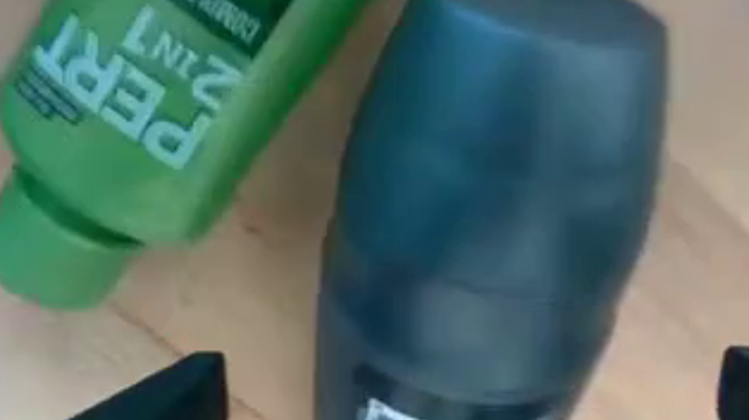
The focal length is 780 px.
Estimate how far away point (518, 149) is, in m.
0.10
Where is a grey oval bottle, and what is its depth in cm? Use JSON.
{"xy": [483, 266], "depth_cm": 10.6}
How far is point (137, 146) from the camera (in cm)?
10.6
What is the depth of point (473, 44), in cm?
9.9
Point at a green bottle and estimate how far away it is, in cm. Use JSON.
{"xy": [218, 29], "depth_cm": 9.9}
